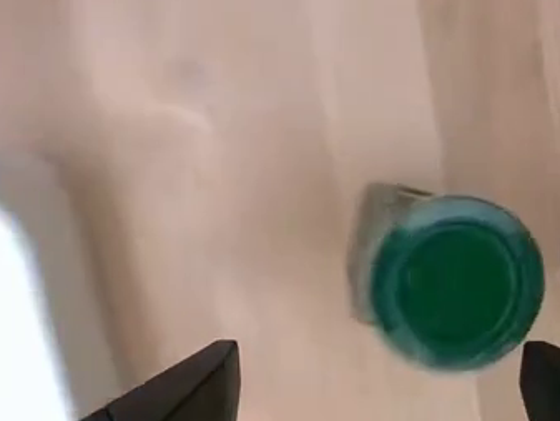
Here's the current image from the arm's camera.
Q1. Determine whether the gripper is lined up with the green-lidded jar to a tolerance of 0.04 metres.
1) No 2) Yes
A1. 2

